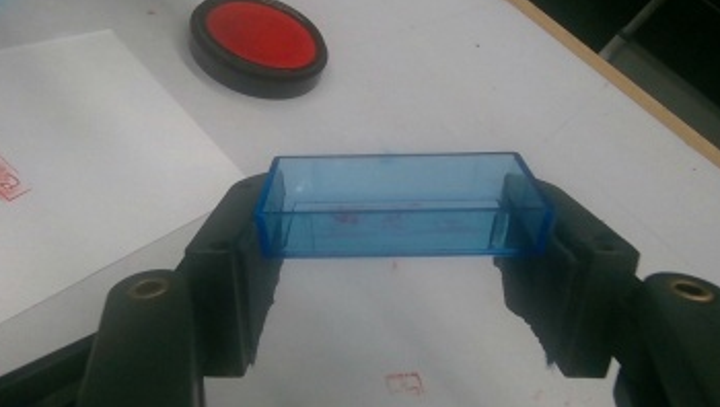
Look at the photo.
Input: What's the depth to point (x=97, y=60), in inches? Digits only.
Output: 7.4
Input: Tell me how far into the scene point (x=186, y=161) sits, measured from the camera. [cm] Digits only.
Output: 17.6
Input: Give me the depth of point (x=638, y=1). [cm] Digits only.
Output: 135.4
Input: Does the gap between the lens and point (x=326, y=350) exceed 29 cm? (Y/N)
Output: N
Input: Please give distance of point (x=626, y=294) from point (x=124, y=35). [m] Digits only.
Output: 0.222
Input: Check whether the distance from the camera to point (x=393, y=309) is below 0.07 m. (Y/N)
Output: N
